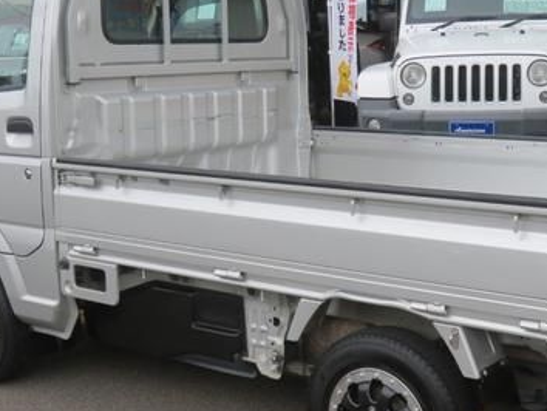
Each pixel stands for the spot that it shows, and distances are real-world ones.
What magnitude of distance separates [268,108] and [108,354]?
163 cm

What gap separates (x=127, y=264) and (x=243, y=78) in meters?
1.54

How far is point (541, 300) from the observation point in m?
2.91

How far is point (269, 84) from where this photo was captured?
5328 mm

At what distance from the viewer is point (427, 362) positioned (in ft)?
10.7

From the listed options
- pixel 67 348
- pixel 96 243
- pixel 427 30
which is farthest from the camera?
pixel 427 30

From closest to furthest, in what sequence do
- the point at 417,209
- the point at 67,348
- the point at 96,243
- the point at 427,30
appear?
the point at 417,209 → the point at 96,243 → the point at 67,348 → the point at 427,30

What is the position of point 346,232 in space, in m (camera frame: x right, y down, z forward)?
(0.26, 0.09, 3.32)

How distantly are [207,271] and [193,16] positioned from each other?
1719 mm

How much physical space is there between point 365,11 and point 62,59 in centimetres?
1604

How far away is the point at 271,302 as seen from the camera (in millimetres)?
3732

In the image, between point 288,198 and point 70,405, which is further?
point 70,405

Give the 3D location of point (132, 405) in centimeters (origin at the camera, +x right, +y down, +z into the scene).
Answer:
(-68, 96, 461)

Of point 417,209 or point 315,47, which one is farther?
point 315,47

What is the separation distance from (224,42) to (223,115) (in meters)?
0.40

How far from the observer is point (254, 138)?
17.1 feet

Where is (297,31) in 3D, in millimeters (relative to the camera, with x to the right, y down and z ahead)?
(138, -1005, 5465)

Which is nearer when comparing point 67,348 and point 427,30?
point 67,348

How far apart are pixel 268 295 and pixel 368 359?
53 centimetres

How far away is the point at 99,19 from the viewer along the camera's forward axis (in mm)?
4438

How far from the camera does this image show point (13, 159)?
442 cm

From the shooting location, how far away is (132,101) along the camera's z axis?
14.9ft

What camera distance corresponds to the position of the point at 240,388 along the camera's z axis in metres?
4.78
